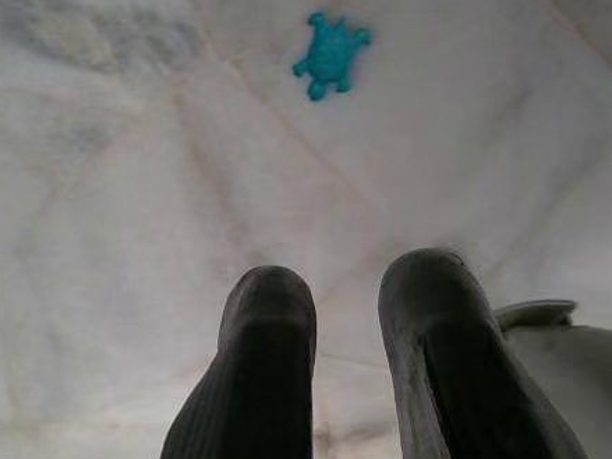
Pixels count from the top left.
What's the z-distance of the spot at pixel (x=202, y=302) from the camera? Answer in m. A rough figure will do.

0.67m

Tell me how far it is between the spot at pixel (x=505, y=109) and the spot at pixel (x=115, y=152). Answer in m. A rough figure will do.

0.45m

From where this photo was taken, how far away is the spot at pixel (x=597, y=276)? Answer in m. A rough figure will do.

0.62m

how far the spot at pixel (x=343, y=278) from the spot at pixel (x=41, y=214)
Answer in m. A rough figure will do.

0.38m

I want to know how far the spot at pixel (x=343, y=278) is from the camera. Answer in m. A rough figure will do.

0.65m

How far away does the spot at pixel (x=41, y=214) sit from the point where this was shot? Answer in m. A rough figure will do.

0.70m

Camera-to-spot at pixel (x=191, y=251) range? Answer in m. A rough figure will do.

0.67m

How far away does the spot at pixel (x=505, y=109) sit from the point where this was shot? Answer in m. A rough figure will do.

0.63m

